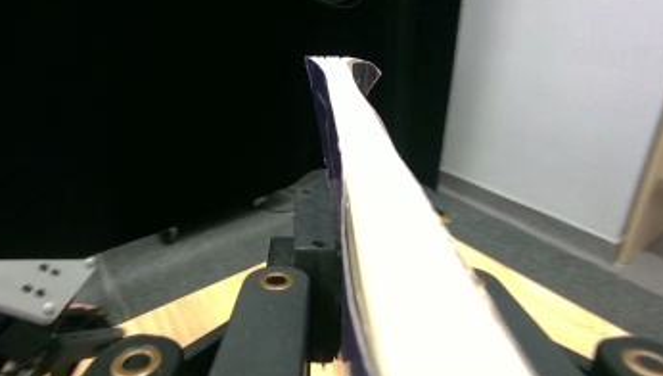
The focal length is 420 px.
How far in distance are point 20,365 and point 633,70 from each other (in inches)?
57.86

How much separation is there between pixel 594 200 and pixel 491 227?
0.355m

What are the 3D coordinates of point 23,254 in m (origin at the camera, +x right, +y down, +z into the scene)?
(-0.899, 0.194, 1.168)

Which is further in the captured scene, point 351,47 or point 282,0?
point 351,47

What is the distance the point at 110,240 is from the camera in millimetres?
1323

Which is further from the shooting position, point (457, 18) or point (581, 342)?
point (457, 18)

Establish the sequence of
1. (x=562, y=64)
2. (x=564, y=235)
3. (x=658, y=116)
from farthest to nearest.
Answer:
(x=564, y=235) > (x=562, y=64) > (x=658, y=116)

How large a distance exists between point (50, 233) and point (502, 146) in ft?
5.105

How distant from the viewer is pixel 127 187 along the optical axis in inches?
50.21

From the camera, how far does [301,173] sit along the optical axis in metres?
1.710

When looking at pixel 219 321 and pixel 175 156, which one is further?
pixel 175 156

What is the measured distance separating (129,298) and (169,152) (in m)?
0.483

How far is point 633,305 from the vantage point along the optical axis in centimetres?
122.5

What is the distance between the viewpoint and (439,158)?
1573mm

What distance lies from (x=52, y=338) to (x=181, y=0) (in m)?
1.090

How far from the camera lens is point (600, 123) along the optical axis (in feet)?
4.273

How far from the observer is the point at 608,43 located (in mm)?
1221

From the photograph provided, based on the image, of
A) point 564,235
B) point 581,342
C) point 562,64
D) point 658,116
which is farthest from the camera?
point 564,235

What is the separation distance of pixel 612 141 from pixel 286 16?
1082 millimetres

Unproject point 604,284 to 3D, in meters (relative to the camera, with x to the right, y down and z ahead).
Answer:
(0.838, 0.298, 1.310)

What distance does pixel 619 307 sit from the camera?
1.222m

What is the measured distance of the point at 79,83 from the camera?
106.3 cm

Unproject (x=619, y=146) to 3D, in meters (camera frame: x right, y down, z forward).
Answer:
(0.866, -0.124, 1.283)
